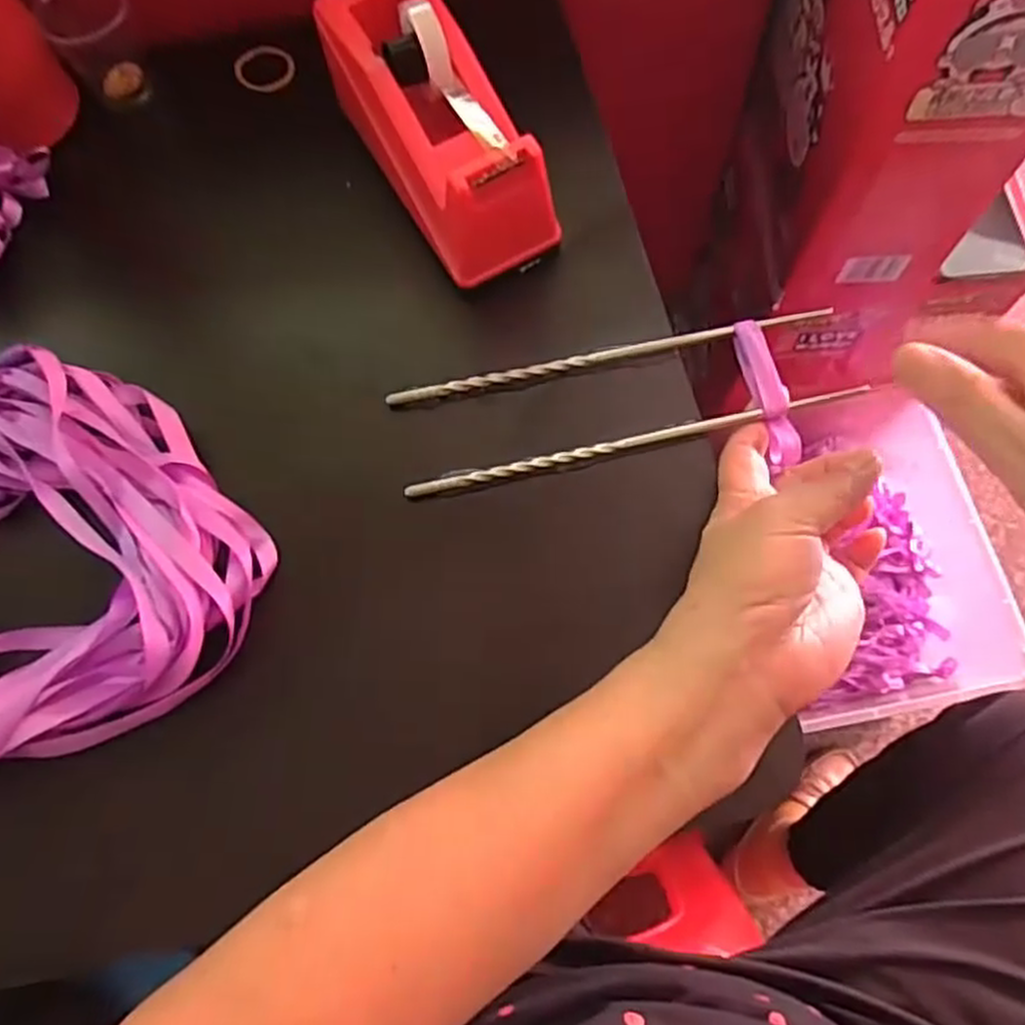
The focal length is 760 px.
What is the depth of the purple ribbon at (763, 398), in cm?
36.5
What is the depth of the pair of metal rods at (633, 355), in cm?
36.8
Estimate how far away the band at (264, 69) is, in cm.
45.7
